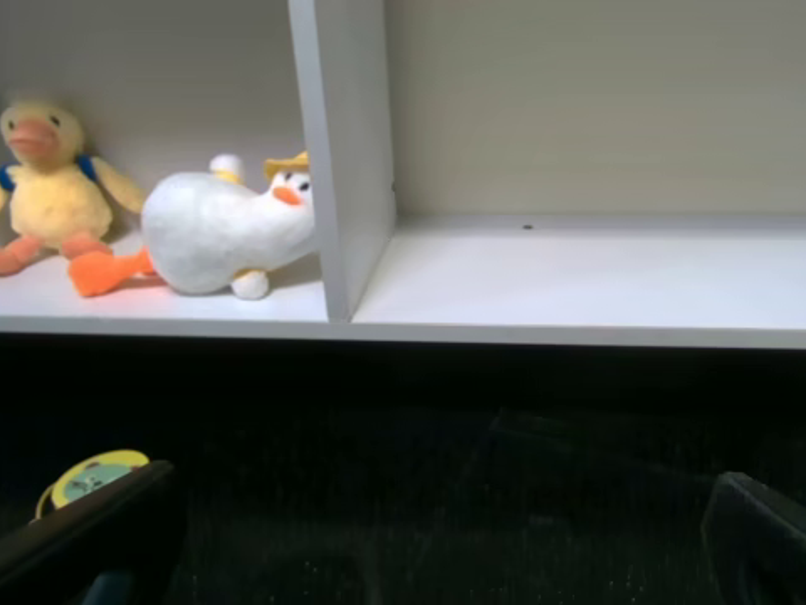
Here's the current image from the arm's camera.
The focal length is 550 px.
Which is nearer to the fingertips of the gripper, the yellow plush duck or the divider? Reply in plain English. Among the yellow plush duck and the divider, the end effector's fingertips are closer to the divider.
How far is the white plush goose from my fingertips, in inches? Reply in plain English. The separation between the fingertips and the white plush goose measures 11 inches.
